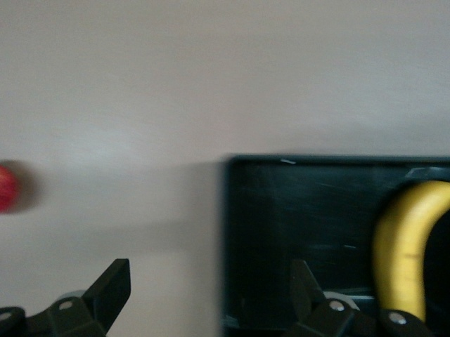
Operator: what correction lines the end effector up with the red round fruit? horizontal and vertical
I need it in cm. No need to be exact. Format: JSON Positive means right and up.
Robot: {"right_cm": -25, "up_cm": 4}
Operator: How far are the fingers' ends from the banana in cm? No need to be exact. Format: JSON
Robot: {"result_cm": 25}
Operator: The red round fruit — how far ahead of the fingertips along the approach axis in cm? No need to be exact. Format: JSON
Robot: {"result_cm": 17}
